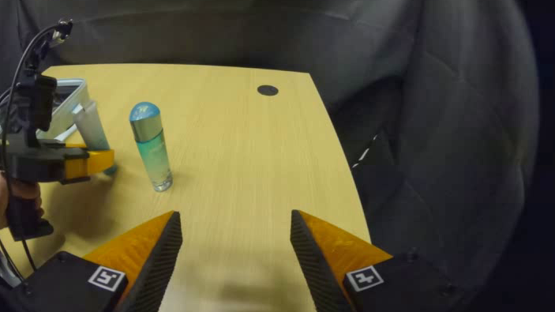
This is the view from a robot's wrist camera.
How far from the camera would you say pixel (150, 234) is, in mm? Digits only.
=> 120
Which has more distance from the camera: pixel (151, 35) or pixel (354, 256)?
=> pixel (151, 35)
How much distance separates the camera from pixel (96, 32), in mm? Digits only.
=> 601
